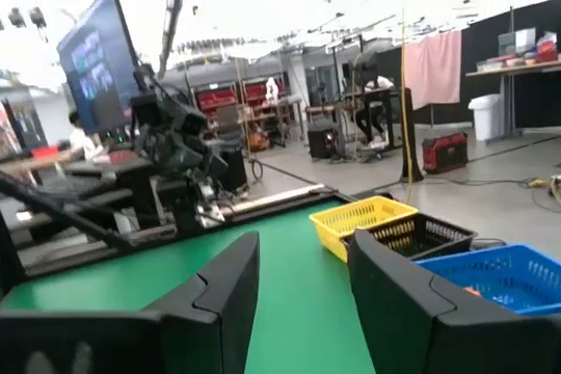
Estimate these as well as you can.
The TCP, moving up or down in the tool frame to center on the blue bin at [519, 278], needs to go 193 mm down.
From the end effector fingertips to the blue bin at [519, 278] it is 433 mm.
